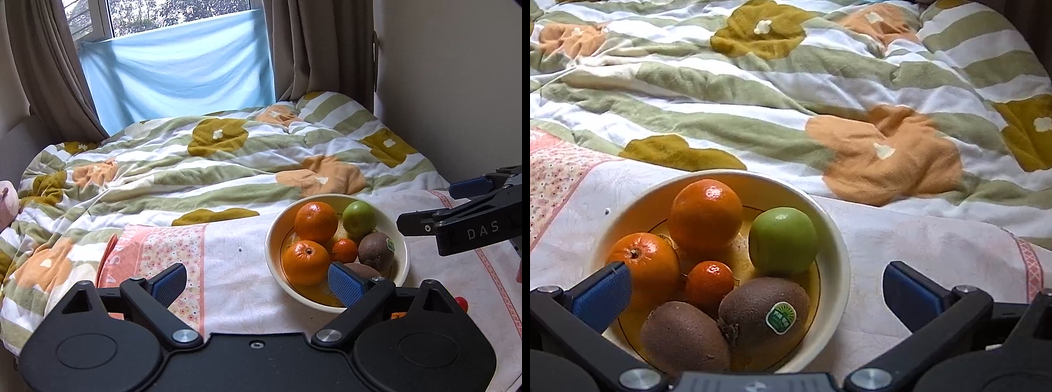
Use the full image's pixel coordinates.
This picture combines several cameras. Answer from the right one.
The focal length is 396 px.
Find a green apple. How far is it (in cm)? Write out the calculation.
Location: (783, 240)
Edges: (748, 242), (818, 242)
Size in pixels = 818 - 748 = 70 px
Real size ≈ 5.1 cm
Distance from the camera = focal length * real size / size in pixels = 396 * 5.1 / 70 = 28.9 cm
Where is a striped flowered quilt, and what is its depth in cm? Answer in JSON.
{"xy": [749, 84], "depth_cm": 80.8}
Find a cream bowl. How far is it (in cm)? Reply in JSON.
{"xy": [834, 253], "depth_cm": 28.2}
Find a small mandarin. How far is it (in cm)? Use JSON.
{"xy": [710, 281], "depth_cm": 26.5}
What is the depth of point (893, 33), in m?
0.963
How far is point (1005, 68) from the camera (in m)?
0.777
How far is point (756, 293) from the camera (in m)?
0.244
